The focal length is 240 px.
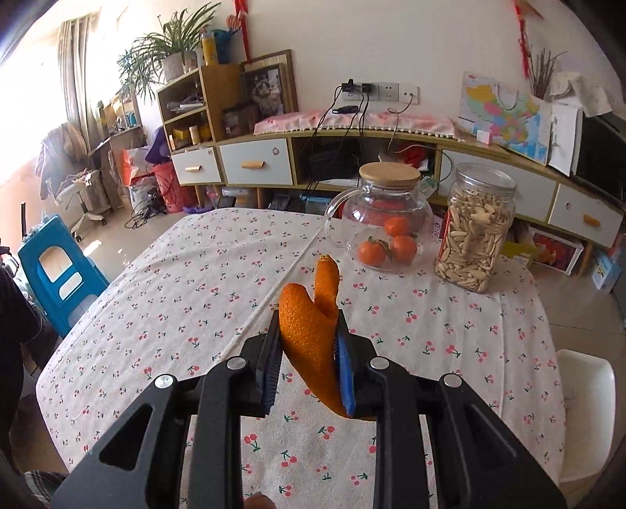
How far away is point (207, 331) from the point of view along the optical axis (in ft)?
0.884

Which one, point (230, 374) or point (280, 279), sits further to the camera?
point (280, 279)

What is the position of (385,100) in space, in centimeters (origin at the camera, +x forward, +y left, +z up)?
(82.9, -32.7, 67.5)

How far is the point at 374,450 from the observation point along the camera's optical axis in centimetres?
15.1

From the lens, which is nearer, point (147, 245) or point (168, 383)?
point (168, 383)

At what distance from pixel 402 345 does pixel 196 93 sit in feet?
4.397

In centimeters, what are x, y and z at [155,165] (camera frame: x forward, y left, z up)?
(128.0, 101.6, 62.4)

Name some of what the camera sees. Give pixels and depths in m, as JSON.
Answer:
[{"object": "orange peel", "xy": [311, 333], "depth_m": 0.097}, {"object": "desk", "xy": [204, 282], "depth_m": 0.344}]

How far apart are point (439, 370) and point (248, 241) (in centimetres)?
35.3

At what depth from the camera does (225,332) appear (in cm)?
26.6

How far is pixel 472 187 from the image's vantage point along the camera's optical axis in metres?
0.214

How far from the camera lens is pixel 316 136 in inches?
33.53

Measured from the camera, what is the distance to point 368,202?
300mm

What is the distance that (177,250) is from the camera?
0.426m

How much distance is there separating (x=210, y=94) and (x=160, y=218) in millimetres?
948

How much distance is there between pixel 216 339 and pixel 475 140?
0.934 metres

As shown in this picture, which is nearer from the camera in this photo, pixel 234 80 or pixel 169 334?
pixel 169 334

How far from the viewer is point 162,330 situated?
0.275 meters
